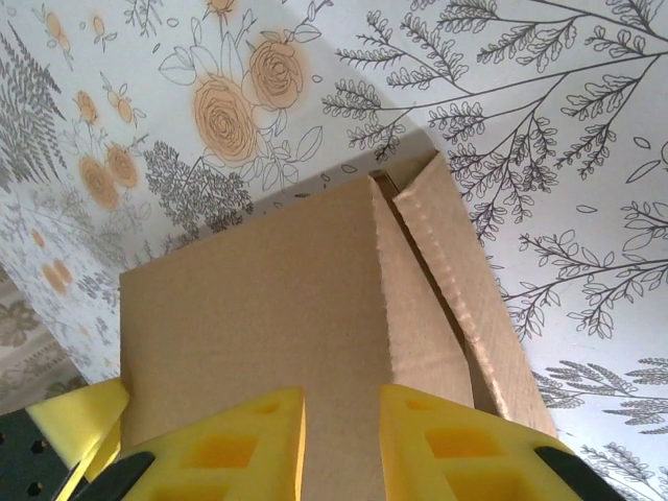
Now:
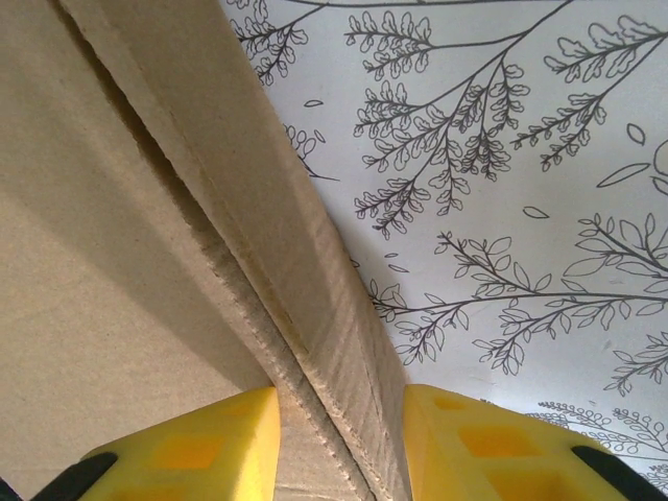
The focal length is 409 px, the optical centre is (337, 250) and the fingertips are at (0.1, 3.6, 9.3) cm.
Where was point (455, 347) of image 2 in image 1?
[554, 321]
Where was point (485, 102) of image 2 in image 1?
[529, 143]
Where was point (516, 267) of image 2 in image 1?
[584, 251]
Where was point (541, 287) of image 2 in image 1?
[608, 263]
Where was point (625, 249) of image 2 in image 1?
[665, 223]
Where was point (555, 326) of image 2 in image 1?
[630, 292]
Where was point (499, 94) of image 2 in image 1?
[537, 137]
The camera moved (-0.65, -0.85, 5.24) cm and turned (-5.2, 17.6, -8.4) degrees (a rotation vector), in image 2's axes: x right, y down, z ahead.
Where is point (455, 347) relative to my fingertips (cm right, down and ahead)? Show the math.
Same point in image 1: (554, 321)
Lens distortion: small
With the camera's turn undone = (554, 321) rotated by (5.2, -17.6, 8.4) degrees = (402, 297)
Shift in x = 402 - 455 = -53 px
Pixels from centre = 402 - 337 = 65 px
Depth = (focal length * move right - pixels from centre * move ahead) / shift = (409 * (-0.65) - 65 * 5.24) / (-53) = (-265.85 - 340.6) / (-53) = -606.45 / (-53) = 11.4 cm
Right of the camera = (x - centre x) * depth / focal length = (455 - 337) * 11.4 / 409 = 3.3 cm
Down from the camera = (y - centre y) * depth / focal length = (347 - 250) * 11.4 / 409 = 2.7 cm
From the fingertips = (right, down, depth) - fingertips = (3.3, 2.7, 11.4) - (0.1, 3.6, 9.3) = (3.2, -0.9, 2.1) cm
Would closing now pinch that exact spot? no
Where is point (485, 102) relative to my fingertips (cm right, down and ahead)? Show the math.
Same point in image 1: (529, 143)
Lens distortion: small
With the camera's turn undone = (529, 143) rotated by (5.2, -17.6, 8.4) degrees = (409, 133)
Shift in x = 409 - 485 = -76 px
Pixels from centre = 409 - 337 = 72 px
Depth = (focal length * move right - pixels from centre * move ahead) / shift = (409 * (-0.65) - 72 * 5.24) / (-76) = (-265.85 - 377.28) / (-76) = -643.13 / (-76) = 8.5 cm
Right of the camera = (x - centre x) * depth / focal length = (485 - 337) * 8.5 / 409 = 3.1 cm
Down from the camera = (y - centre y) * depth / focal length = (102 - 250) * 8.5 / 409 = -3.1 cm
From the fingertips = (right, down, depth) - fingertips = (3.1, -3.1, 8.5) - (0.1, 3.6, 9.3) = (3.0, -6.7, -0.8) cm
Would closing now pinch that exact spot? no
